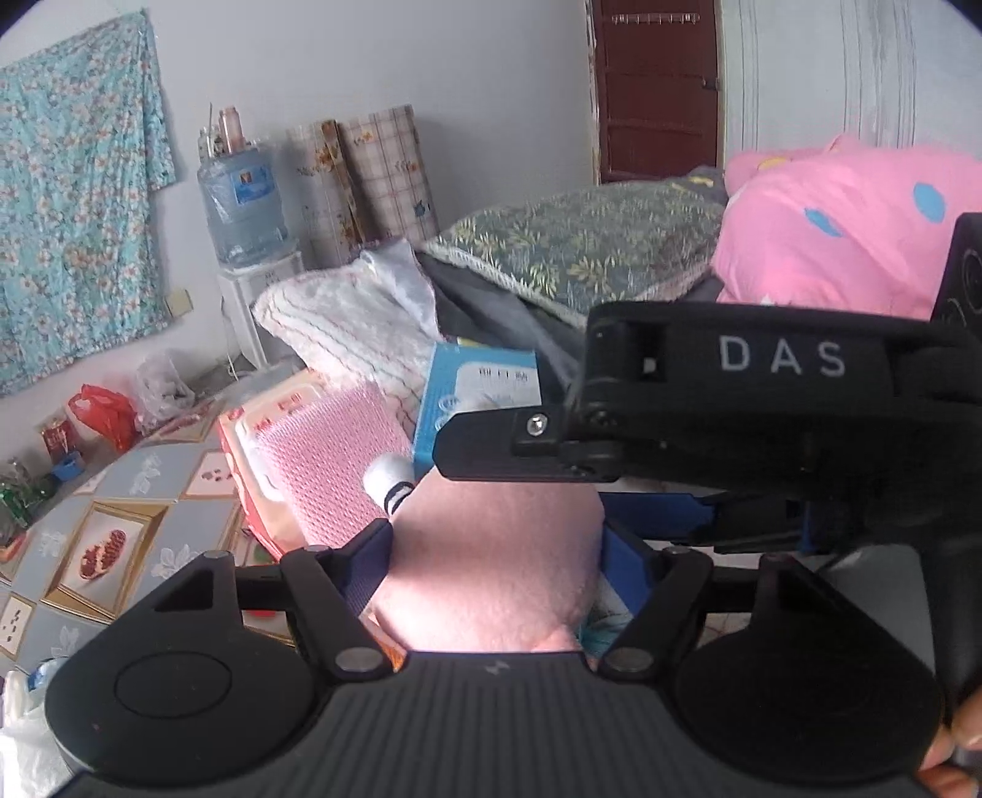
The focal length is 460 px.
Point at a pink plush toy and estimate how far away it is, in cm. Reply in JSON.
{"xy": [491, 559], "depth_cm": 12.5}
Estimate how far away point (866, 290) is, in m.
0.324
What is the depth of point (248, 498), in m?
0.273
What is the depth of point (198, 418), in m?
0.427
